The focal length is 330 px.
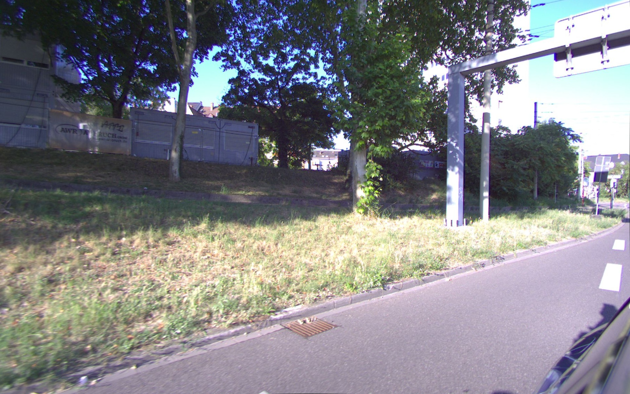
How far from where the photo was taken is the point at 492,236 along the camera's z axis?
31.1ft

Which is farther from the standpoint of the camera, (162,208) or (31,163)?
(31,163)

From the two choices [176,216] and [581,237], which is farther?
[581,237]

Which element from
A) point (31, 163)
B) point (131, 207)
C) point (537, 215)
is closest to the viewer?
point (131, 207)

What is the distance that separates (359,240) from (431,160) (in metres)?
23.6

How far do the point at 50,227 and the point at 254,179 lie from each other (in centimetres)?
1200

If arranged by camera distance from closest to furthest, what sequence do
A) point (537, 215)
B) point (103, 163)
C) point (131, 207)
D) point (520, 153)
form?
point (131, 207)
point (103, 163)
point (537, 215)
point (520, 153)

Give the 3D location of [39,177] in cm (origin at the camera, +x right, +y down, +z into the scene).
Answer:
(-1004, -56, 1207)

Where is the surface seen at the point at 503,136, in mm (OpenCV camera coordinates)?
(17151, -4855, 28954)

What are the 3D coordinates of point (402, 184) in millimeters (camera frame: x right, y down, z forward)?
(6634, -633, 23462)

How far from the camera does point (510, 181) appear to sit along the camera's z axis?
84.7 ft

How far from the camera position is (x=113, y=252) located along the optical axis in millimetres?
6037

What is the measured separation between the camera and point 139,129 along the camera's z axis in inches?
719

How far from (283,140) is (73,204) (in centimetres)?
1526

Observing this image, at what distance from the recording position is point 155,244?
6.76 m

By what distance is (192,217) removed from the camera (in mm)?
8381

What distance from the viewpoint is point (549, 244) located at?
939cm

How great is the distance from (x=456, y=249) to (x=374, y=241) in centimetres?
184

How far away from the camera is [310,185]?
776 inches

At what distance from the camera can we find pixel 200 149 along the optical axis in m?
19.6

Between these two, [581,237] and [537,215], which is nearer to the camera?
[581,237]

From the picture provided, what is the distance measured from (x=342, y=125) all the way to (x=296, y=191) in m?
8.39

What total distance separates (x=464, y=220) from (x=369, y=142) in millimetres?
5457
